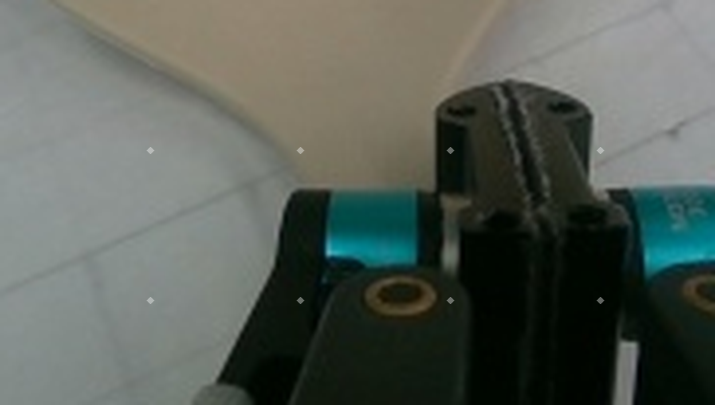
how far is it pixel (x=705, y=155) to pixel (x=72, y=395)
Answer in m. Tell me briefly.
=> As the crow flies, pixel (x=705, y=155) to pixel (x=72, y=395) is 0.092 m.
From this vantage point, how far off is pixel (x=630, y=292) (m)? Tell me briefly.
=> The camera is separated from pixel (x=630, y=292) by 0.076 m.
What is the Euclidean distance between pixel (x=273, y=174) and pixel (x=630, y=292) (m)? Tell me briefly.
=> Pixel (x=630, y=292) lies at a distance from pixel (x=273, y=174) of about 0.051 m.
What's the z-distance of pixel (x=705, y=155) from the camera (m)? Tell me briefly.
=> In camera coordinates, pixel (x=705, y=155) has a depth of 0.120 m.
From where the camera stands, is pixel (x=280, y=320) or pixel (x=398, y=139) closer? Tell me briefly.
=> Of pixel (x=280, y=320) and pixel (x=398, y=139), the camera is closer to pixel (x=280, y=320).
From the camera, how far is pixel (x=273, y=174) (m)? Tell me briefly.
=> From the viewpoint of this photo, pixel (x=273, y=174) is 0.111 m away.
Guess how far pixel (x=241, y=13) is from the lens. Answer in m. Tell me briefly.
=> In camera coordinates, pixel (x=241, y=13) has a depth of 0.109 m.
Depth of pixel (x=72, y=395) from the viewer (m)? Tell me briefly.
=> Along the camera's viewing axis, pixel (x=72, y=395) is 0.113 m out.
